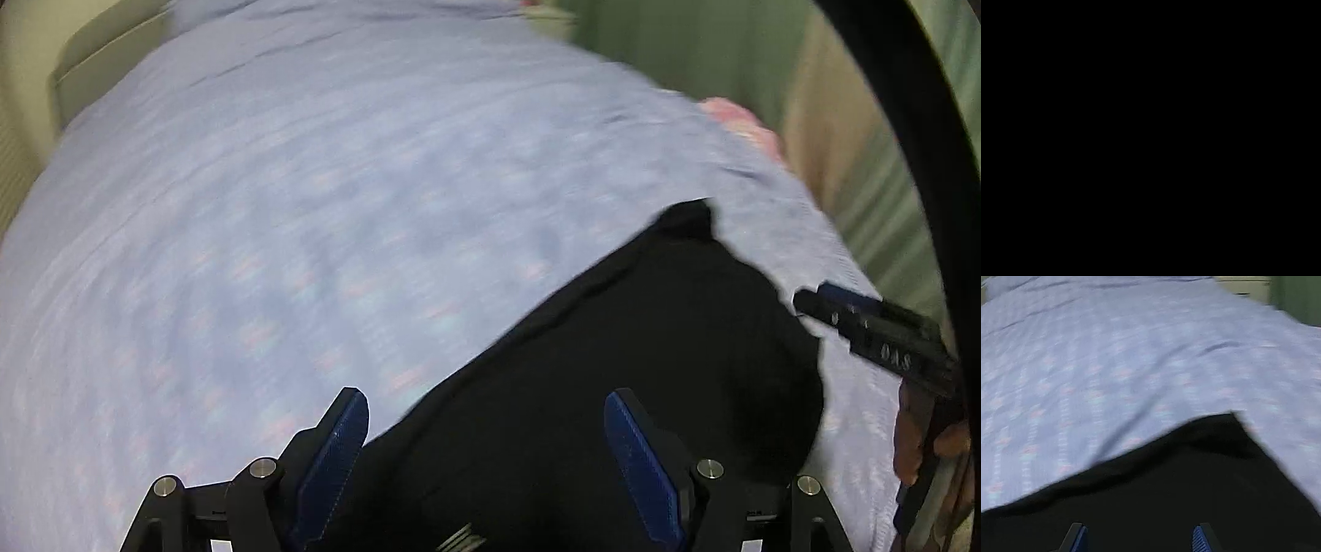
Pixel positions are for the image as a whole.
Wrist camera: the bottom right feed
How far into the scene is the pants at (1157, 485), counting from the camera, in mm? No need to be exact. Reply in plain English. From the lens, the pants at (1157, 485) is about 244 millimeters away.
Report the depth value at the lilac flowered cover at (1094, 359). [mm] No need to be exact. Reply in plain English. The estimated depth of the lilac flowered cover at (1094, 359) from the camera is 465 millimeters.
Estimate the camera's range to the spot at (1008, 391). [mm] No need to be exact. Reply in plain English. From the lens, the spot at (1008, 391) is about 433 millimeters away.
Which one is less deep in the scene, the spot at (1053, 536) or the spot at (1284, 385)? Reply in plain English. Comparing how far the spot at (1053, 536) and the spot at (1284, 385) are from the camera, the nearer is the spot at (1053, 536).
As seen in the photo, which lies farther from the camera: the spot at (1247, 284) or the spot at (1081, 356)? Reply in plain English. Comparing the spot at (1081, 356) and the spot at (1247, 284), the more distant object is the spot at (1247, 284).
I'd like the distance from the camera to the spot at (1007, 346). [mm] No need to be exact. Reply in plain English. From the lens, the spot at (1007, 346) is about 645 millimeters away.
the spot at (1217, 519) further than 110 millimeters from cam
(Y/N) Y
